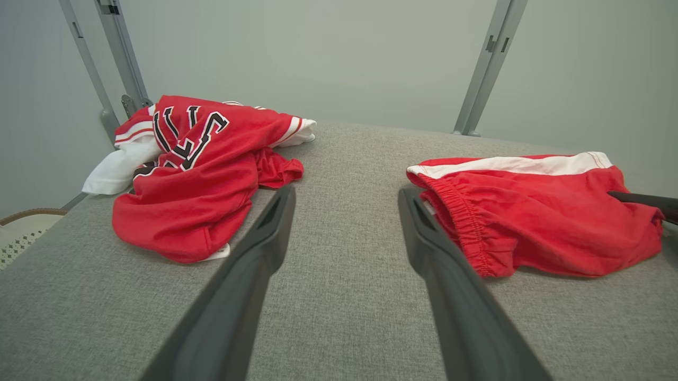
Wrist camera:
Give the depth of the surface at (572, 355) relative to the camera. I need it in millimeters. About 170 millimetres.
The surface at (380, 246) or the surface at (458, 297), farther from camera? The surface at (380, 246).
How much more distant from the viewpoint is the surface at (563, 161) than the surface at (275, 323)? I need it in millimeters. About 166 millimetres.
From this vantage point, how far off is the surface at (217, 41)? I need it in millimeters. About 672 millimetres.
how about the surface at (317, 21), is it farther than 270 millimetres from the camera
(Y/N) Y.
